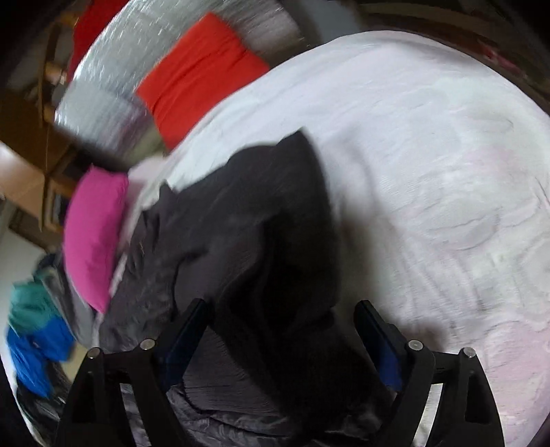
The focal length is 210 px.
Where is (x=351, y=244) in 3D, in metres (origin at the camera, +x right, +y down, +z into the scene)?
(0.044, 0.002, 0.122)

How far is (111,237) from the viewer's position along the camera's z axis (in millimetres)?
374

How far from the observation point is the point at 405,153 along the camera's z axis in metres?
0.12

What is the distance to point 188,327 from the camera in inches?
3.30

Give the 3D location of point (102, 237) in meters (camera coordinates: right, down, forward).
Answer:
(-0.390, -0.009, 0.349)

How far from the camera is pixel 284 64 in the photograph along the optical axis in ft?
1.06

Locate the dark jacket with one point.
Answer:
(261, 213)

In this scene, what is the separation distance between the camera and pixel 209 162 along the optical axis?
0.28 meters

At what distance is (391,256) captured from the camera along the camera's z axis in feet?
0.35

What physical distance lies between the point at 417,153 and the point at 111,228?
1.730 ft

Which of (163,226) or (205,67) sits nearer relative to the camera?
(163,226)

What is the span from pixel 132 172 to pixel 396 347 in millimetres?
667

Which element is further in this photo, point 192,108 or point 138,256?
point 192,108

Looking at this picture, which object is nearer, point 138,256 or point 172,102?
point 138,256

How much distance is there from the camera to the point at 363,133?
14.2cm

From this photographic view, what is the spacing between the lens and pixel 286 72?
29.1 centimetres

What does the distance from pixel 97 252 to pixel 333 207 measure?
0.50 meters

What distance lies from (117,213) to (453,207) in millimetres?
529
